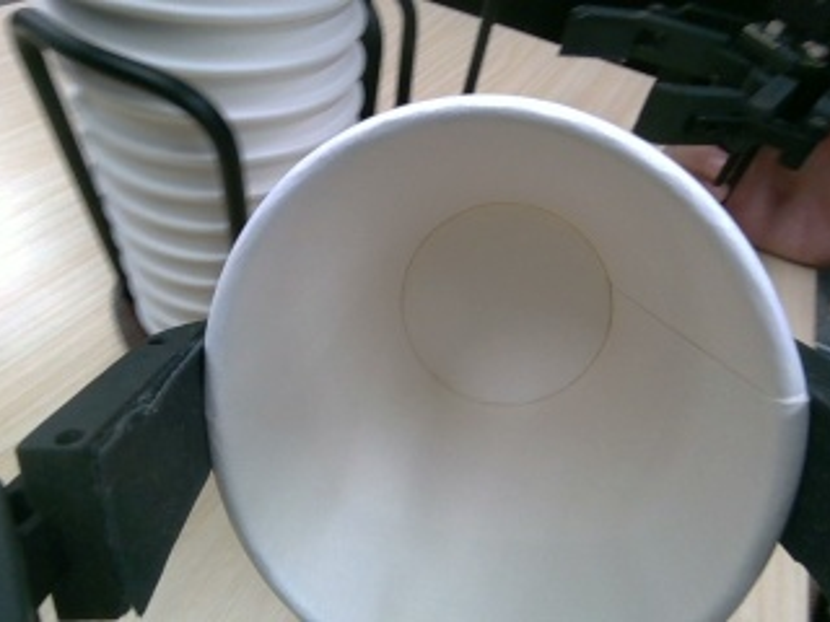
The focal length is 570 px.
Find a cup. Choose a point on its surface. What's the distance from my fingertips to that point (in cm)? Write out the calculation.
Where the fingertips would meet: pixel (453, 348), depth ≈ 11.4 cm
Cup: pixel (504, 361), depth ≈ 12.0 cm
Forward = object depth − fingertip depth = 12.0 − 11.4 = 0.6 cm
Right of the fingertips ≈ 1.1 cm
Down from the fingertips ≈ 0.3 cm
Distance = √(forward² + right² + down²) = √(0.6² + 1.1² + 0.3²) = 1.3 cm
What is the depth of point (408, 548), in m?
0.093
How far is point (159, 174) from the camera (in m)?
0.158
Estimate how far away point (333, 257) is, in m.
0.090
